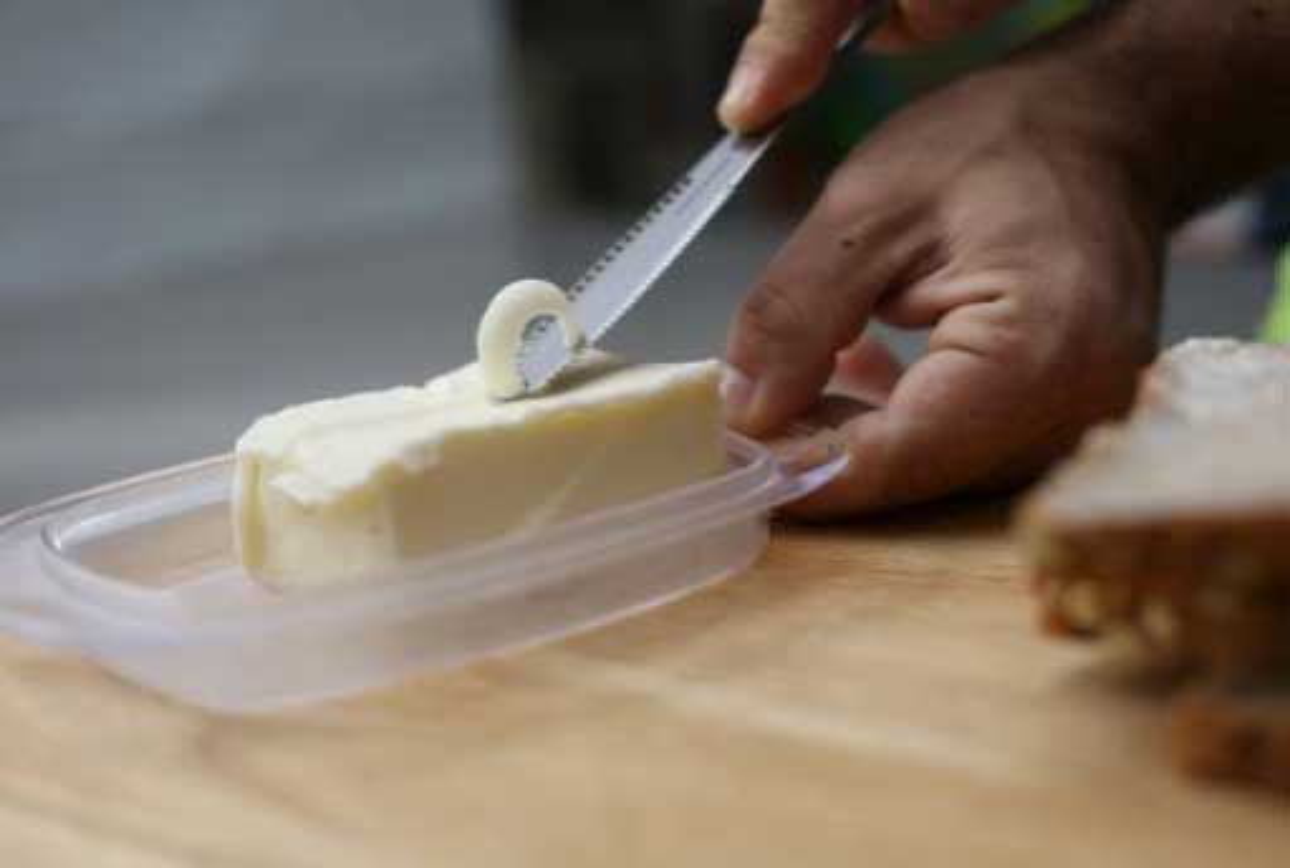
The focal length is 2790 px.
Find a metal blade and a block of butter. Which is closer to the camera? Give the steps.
Metal blade: pixel (645, 253), depth ≈ 64.0 cm
Block of butter: pixel (465, 465), depth ≈ 57.2 cm
Comparison: 57.2 < 64.0
Closer: block of butter
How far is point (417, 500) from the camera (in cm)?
56.5
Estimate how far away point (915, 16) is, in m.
0.728
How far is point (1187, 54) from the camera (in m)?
0.699
